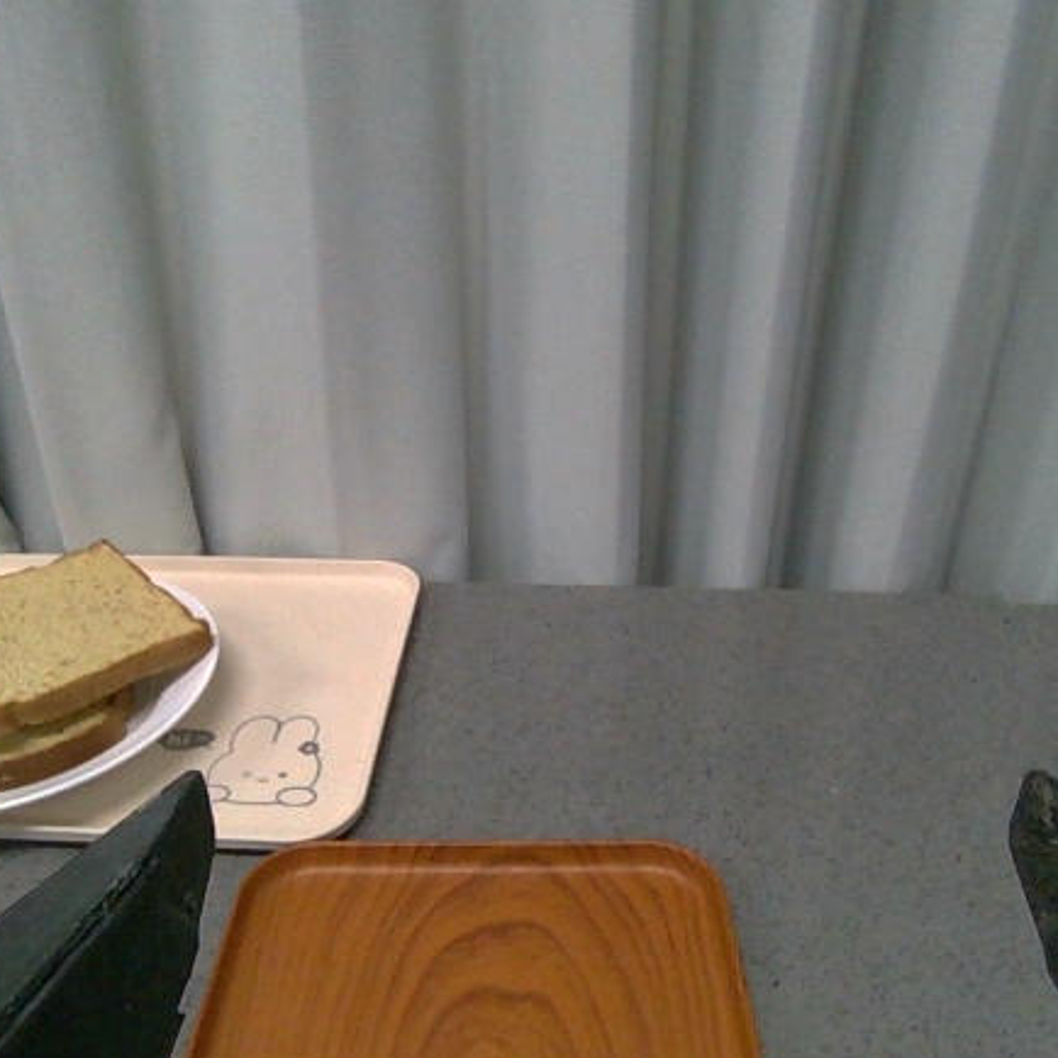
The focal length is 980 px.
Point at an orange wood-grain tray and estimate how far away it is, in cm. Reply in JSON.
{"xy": [449, 993], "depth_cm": 39.8}
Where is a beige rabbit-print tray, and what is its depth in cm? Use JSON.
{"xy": [281, 734], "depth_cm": 53.9}
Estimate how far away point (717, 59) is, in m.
0.54
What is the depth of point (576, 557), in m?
0.68
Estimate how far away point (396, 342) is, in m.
0.59
